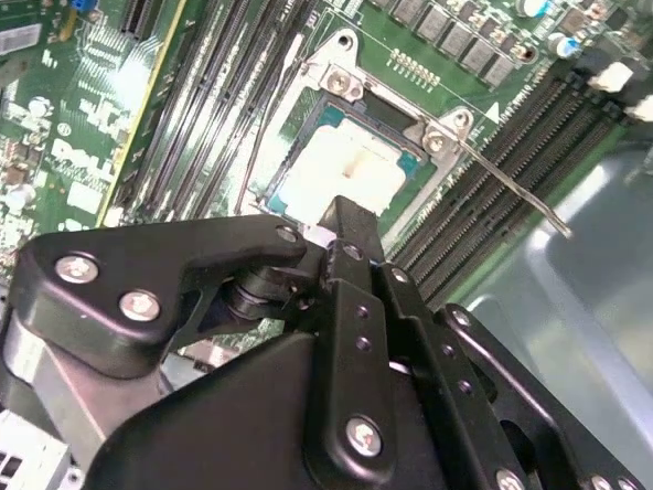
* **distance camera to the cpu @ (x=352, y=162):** 180 millimeters
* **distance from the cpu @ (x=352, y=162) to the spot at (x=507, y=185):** 69 millimeters
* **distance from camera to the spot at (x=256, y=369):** 74 millimeters
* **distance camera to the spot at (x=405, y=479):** 68 millimeters
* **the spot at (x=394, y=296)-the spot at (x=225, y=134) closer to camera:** the spot at (x=394, y=296)
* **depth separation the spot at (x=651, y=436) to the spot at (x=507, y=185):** 62 millimeters
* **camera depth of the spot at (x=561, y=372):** 163 millimeters
